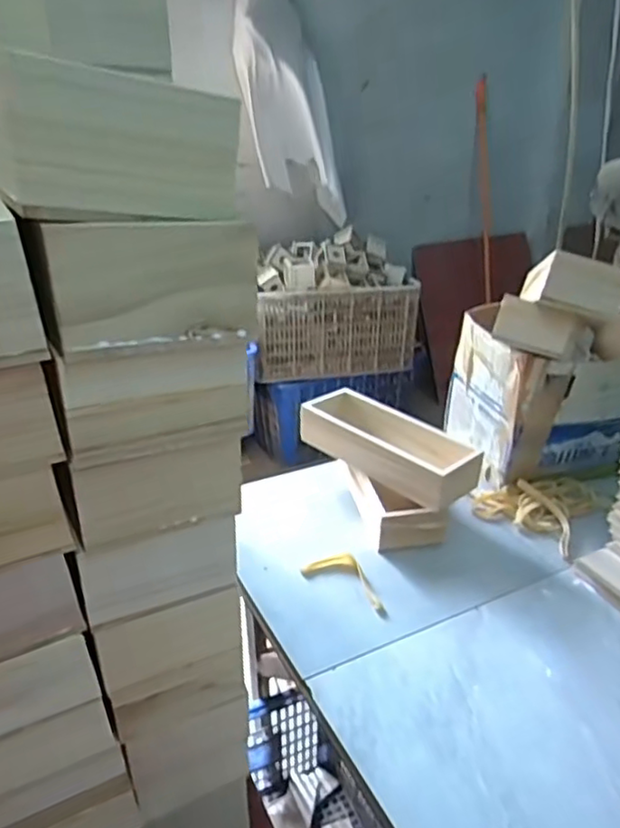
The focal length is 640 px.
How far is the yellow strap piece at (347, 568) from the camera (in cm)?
85.0
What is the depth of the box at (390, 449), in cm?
97.2
